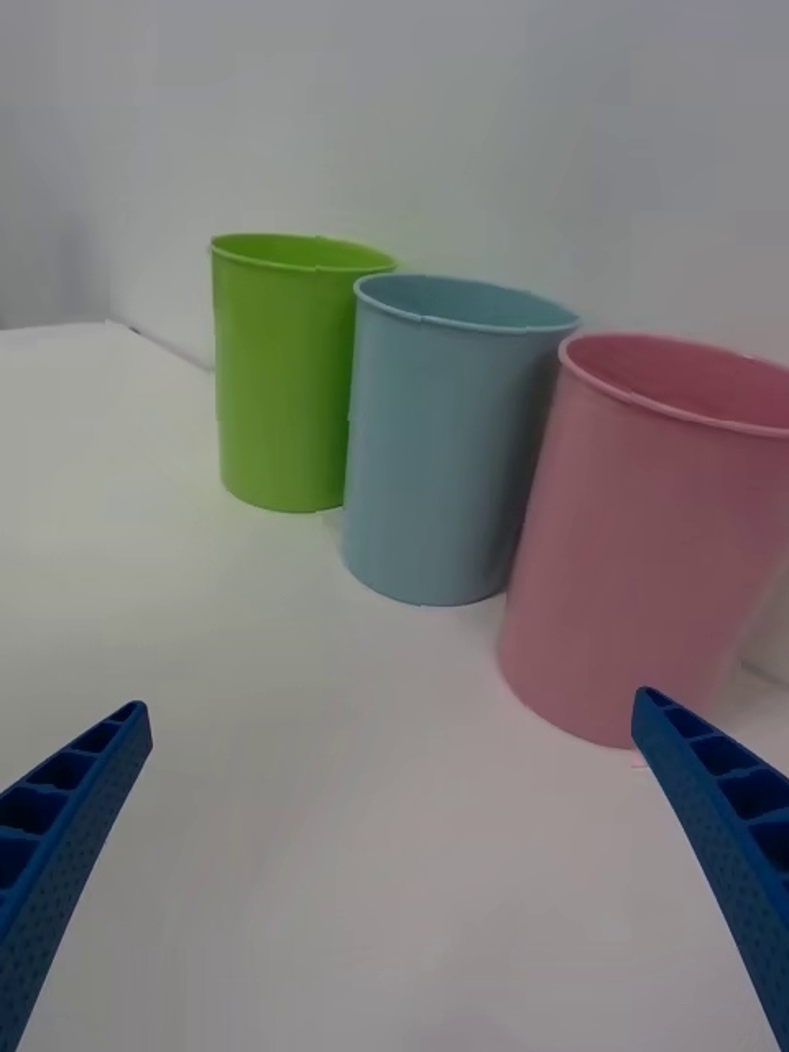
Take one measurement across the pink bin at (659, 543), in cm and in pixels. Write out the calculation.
Physical size ≈ 26.7 cm
Edges: (611, 746), (698, 344)
Apparent size = √((698 - 611)² + (746 - 344)²) = 411 px
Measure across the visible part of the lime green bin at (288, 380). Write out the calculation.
Physical size ≈ 26.8 cm
Edges: (304, 235), (304, 512)
Apparent size = 512 - 235 = 277 px
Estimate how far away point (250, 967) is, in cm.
27.8
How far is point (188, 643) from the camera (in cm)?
44.7
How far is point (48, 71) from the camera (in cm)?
96.0
